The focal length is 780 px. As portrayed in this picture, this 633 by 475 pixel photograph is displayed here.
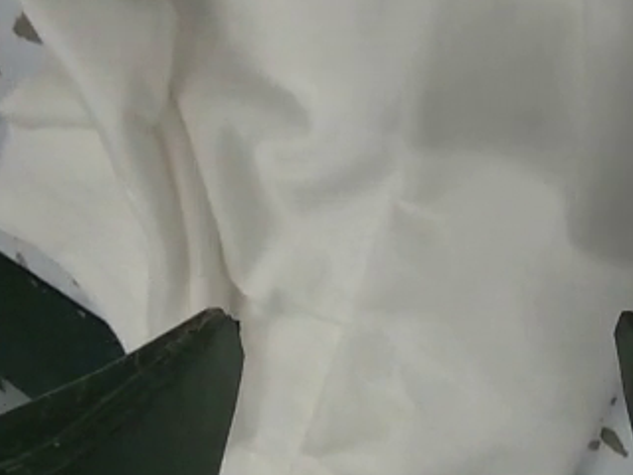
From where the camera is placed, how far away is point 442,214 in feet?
0.65

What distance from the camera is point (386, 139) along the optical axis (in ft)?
0.67

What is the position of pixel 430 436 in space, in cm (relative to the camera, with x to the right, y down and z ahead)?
(3.5, 6.1, 23.8)

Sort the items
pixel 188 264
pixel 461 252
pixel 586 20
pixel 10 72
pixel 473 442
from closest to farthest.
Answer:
pixel 586 20
pixel 461 252
pixel 473 442
pixel 188 264
pixel 10 72

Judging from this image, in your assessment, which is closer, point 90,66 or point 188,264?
point 90,66

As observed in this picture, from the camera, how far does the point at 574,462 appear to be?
0.21 meters

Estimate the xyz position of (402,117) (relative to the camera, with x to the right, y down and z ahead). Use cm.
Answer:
(2.2, -3.0, 19.4)

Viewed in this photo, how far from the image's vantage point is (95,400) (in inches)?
3.93

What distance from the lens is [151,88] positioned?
0.770 ft

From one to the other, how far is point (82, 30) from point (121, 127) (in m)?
0.03

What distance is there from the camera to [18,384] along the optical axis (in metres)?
0.49

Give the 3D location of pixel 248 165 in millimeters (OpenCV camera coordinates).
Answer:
(-20, -22, 245)

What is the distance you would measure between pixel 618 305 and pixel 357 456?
127 millimetres

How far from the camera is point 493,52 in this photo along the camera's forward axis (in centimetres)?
16.6

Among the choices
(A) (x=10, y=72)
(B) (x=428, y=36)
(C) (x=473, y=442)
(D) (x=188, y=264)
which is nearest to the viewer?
(B) (x=428, y=36)

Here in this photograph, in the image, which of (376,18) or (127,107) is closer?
(376,18)

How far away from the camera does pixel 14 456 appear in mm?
82

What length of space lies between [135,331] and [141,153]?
0.344 feet

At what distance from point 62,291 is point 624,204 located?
11.96 inches

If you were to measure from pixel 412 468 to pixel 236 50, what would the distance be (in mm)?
141

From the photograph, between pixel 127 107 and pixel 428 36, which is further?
pixel 127 107

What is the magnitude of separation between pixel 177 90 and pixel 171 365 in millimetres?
146

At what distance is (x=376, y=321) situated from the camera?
9.17 inches
